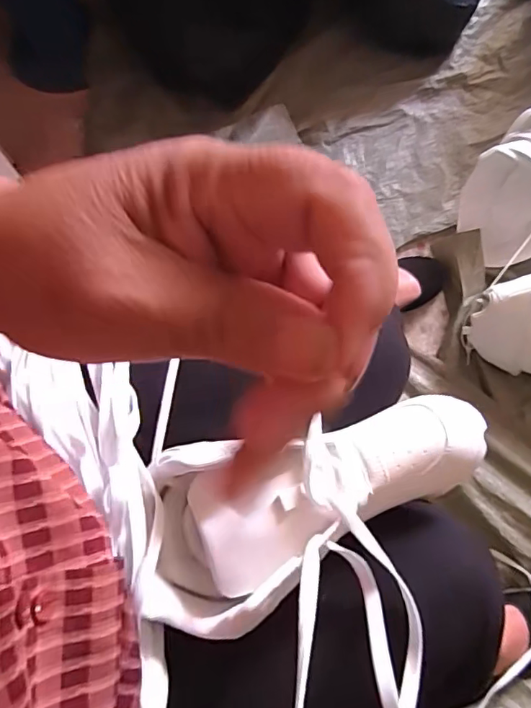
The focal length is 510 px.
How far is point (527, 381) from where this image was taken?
79.4 cm

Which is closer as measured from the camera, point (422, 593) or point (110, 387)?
point (422, 593)

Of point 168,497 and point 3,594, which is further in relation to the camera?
point 168,497

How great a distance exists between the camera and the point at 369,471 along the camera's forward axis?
319mm

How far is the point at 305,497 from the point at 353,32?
3.256 feet

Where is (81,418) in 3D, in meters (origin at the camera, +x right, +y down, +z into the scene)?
(-0.118, 0.039, 0.358)

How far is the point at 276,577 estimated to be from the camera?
293mm

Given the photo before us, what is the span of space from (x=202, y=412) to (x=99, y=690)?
15.9 cm

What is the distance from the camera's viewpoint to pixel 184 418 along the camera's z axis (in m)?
0.372

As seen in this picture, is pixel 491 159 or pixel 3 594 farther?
pixel 491 159

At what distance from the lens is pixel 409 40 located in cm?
93.4

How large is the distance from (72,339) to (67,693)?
216mm

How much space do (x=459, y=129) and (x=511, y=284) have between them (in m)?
0.383

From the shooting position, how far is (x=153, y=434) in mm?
352

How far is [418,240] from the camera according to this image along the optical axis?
87.8cm

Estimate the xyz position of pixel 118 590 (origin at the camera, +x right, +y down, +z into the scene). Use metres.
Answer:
(-0.073, 0.119, 0.291)

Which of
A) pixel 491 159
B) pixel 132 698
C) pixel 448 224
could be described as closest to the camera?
pixel 132 698

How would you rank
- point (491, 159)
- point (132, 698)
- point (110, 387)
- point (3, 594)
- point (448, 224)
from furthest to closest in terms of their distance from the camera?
point (448, 224) > point (491, 159) > point (110, 387) > point (132, 698) > point (3, 594)

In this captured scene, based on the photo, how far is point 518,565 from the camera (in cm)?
74.4

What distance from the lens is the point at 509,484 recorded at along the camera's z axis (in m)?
0.760

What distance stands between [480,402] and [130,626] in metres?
0.655

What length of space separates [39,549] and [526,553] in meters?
0.710

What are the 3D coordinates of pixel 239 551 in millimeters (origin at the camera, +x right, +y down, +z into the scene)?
(-12, 114, 320)
